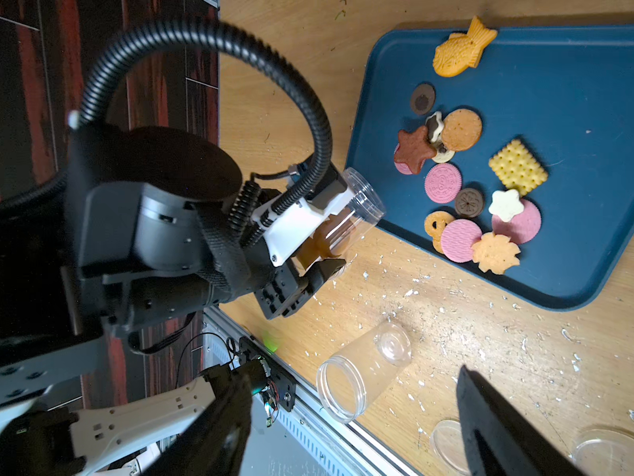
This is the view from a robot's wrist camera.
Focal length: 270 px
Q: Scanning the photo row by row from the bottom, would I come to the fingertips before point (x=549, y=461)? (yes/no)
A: No
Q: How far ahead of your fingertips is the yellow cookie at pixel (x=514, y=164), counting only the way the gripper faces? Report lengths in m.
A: 0.198m
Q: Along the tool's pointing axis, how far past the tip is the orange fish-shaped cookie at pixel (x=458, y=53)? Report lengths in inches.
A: 10.1in
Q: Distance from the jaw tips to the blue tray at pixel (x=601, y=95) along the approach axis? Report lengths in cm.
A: 18.5cm
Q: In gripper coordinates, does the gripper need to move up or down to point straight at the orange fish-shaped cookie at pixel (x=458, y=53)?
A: Up
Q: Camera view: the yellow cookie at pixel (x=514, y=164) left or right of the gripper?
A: Right
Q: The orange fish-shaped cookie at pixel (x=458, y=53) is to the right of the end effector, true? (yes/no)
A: Yes
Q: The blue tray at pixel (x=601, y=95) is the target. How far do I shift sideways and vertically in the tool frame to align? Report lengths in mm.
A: Right 205mm, up 87mm
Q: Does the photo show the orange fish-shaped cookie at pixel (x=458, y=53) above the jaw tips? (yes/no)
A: Yes
